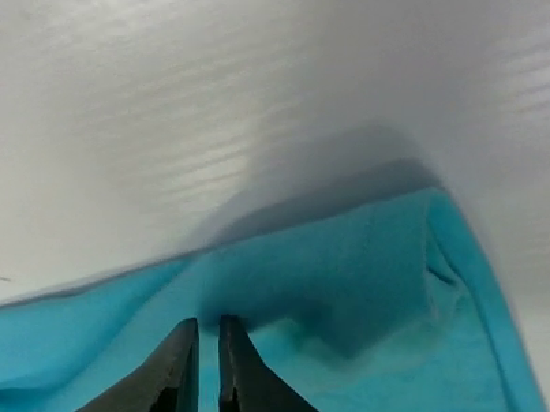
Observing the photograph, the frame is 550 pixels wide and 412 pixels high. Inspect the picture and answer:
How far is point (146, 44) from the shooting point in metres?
0.136

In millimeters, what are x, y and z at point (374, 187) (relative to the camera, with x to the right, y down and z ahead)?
(26, -5, 146)

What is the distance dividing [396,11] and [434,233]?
57 mm

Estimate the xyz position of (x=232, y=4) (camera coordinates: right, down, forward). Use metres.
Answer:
(-0.010, -0.045, 0.126)

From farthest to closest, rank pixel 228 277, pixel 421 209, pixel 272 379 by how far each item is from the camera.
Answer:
pixel 228 277 → pixel 421 209 → pixel 272 379

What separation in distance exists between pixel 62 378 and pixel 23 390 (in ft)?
0.104

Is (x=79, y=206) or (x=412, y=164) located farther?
(x=79, y=206)

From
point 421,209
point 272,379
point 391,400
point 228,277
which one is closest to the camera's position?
point 272,379

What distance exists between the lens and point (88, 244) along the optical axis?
18.4cm

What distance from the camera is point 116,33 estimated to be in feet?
0.447

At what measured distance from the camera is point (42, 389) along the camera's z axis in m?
0.233

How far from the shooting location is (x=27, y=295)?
0.210 metres

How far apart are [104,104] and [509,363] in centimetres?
14.5

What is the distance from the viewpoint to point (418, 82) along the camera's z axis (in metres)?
0.128

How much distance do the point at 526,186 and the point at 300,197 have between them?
0.056 metres

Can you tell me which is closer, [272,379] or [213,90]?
[272,379]

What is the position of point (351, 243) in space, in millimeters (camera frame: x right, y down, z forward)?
(21, 10, 150)

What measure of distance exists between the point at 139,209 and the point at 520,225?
109 mm

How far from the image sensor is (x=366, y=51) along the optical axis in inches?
4.98

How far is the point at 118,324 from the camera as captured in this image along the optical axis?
19.3 cm

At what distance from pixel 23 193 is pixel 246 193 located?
7.9 cm

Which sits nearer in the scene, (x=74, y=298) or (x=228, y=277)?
(x=228, y=277)

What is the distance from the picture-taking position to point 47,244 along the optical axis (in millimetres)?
189
